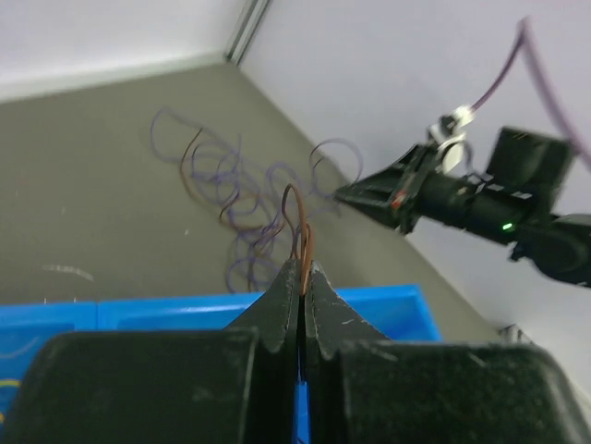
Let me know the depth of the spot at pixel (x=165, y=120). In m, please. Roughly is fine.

0.48 m

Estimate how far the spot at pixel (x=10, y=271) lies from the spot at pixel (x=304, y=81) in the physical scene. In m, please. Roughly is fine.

0.53 m

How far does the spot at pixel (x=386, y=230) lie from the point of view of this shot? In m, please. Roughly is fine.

0.61 m

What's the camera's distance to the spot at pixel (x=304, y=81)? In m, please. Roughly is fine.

0.66 m

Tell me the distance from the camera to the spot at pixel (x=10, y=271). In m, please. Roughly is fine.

0.30 m

